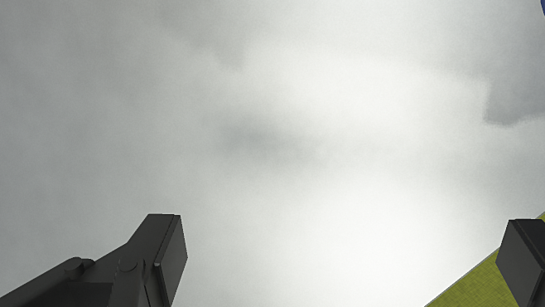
Tell me how much farther the gripper must advance to line up with pixel (152, 95). [m]
Answer: Approximately 0.10m
What is the depth gap between the gripper fingertips and pixel (162, 52), along the approach direction only in m?
Answer: Approximately 0.11m
How far off is pixel (494, 8) from whoever took this picture in m?
Answer: Approximately 0.17m
If I want the jaws centered on pixel (162, 52) vertically in the wrist view, how far up or down do I go in m?
Answer: Up: 0.03m
To get the tool pointing straight at pixel (494, 8), which way do I go and by how much in m?
Answer: Right: 0.07m, then up: 0.06m
For pixel (152, 95), what's the left/right correction for the gripper in m?
Answer: Left: 0.10m
Do we move right or left to line up with pixel (162, 52)?
Answer: Left
